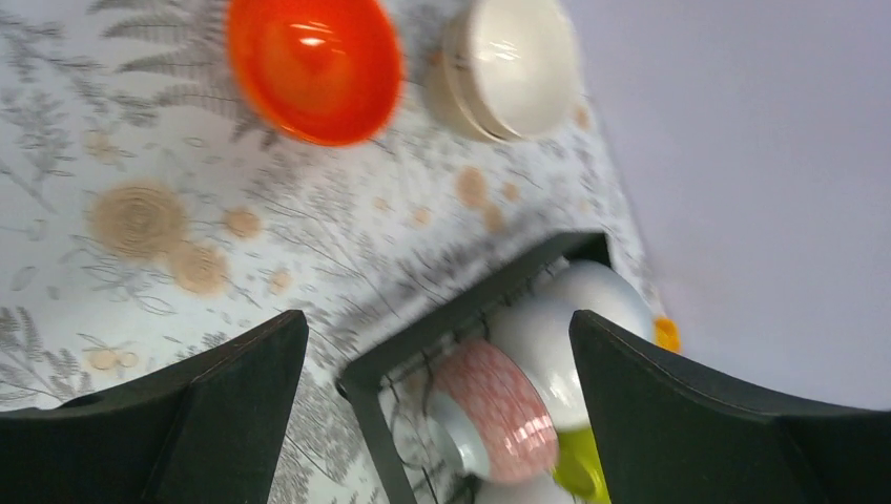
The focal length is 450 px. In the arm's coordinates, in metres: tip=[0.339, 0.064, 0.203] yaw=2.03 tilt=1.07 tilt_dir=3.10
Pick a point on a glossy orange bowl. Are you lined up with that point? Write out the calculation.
Glossy orange bowl: at (313, 47)
Going straight down, the gripper lands at: (246, 285)
Offset right in the picture ≈ 0.029 m
Offset up in the picture ≈ 0.154 m
Picture right, in the arm's axes = (cos(yaw), sin(yaw)) = (cos(2.03), sin(2.03)) = (-0.443, 0.896)
Picture up, in the arm's axes = (-sin(yaw), cos(yaw)) = (-0.896, -0.443)
Move = offset right × picture right + offset up × picture up = 0.029 × (-0.443, 0.896) + 0.154 × (-0.896, -0.443) = (-0.151, -0.042) m
New position = tip + move = (0.339, 0.064) + (-0.151, -0.042) = (0.188, 0.022) m
Length of the move = √((-0.151)² + (-0.042)²) = 0.157 m
Lined up (within 0.02 m)? 0.157 ≥ 0.02, so no
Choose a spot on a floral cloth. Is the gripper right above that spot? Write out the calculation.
Floral cloth: at (190, 225)
Going straight down, the gripper lands at: (246, 285)
Offset right in the picture ≈ -0.033 m
Offset up in the picture ≈ 0.039 m
Picture right, in the arm's axes = (cos(yaw), sin(yaw)) = (cos(2.03), sin(2.03)) = (-0.443, 0.896)
Picture up, in the arm's axes = (-sin(yaw), cos(yaw)) = (-0.896, -0.443)
Move = offset right × picture right + offset up × picture up = -0.033 × (-0.443, 0.896) + 0.039 × (-0.896, -0.443) = (-0.020, -0.047) m
New position = tip + move = (0.339, 0.064) + (-0.020, -0.047) = (0.319, 0.017) m
Length of the move = √((-0.020)² + (-0.047)²) = 0.051 m
Lined up (within 0.02 m)? 0.051 ≥ 0.02, so no
